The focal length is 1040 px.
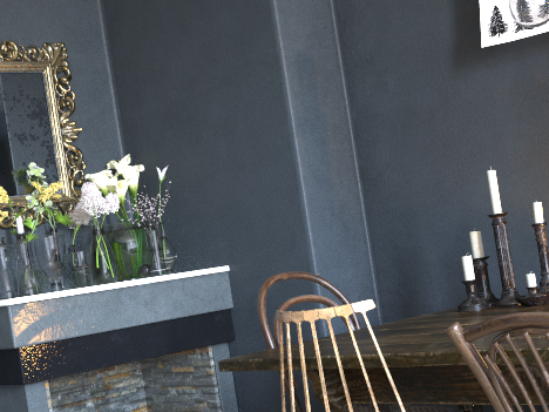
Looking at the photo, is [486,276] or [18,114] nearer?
[486,276]

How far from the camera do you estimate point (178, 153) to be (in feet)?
14.2

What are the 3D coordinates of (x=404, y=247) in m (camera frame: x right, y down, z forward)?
(0.47, 0.15, 3.87)

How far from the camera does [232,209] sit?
4.11 metres

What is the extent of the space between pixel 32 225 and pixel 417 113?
63.3 inches

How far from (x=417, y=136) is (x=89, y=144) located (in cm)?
151

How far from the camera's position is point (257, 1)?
3.91m

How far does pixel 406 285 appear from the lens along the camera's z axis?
3873 mm

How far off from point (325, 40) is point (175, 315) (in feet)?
3.88

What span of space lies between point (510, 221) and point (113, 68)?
198 centimetres

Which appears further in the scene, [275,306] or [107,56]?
[107,56]

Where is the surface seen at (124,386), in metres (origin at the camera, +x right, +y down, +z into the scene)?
(-0.64, 0.78, 4.41)

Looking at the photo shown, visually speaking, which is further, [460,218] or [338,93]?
[338,93]

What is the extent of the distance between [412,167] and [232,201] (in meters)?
0.73

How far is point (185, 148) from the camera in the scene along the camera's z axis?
4298 millimetres

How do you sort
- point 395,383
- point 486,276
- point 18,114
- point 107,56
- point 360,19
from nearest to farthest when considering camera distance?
point 395,383 → point 486,276 → point 360,19 → point 18,114 → point 107,56

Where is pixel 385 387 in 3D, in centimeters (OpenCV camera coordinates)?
(28, 46, 263)

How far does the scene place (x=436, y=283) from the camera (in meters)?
3.77

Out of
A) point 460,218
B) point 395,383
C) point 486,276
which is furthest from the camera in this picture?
point 460,218

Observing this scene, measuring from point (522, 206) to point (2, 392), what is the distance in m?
1.92

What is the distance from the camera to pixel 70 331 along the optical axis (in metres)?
3.65

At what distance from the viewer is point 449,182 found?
3.69 meters

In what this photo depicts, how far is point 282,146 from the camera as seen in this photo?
3.87 metres
